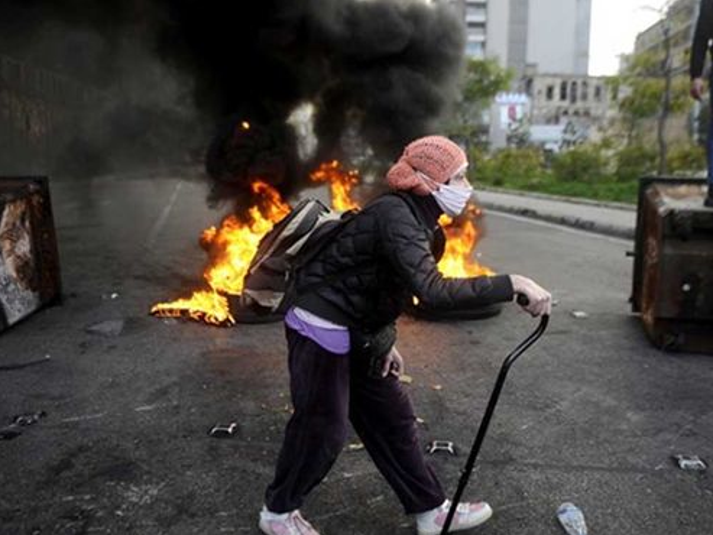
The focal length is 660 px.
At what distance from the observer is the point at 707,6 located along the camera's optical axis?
537 centimetres

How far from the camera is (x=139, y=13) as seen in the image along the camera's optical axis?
10002 millimetres

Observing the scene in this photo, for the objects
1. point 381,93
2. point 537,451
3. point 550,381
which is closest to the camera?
point 537,451

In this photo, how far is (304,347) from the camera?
254 cm

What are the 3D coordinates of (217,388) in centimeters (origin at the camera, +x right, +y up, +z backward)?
(-93, -81, -450)

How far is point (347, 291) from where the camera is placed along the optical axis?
8.20 feet

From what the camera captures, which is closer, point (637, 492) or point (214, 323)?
point (637, 492)

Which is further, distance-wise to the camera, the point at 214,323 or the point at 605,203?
the point at 605,203

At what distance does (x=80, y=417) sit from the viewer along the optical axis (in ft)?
13.4

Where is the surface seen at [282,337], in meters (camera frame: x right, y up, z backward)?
(-0.62, -0.59, -5.64)

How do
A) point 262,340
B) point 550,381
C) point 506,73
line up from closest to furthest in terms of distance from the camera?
point 550,381 → point 262,340 → point 506,73

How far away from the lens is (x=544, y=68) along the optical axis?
67.5 m

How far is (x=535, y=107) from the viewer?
197 ft

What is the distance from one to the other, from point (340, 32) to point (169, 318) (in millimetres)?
4233

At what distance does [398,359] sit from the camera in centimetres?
275

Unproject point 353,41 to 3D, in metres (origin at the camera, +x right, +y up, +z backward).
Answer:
(-0.03, 2.78, -8.19)

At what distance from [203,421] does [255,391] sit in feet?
1.72

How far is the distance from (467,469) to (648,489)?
1190 mm

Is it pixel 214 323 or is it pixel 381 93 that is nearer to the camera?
pixel 214 323

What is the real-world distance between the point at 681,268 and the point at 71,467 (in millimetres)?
4191

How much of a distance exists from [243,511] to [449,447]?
115cm

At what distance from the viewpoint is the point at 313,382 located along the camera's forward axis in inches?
99.5

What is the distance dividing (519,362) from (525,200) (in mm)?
12898
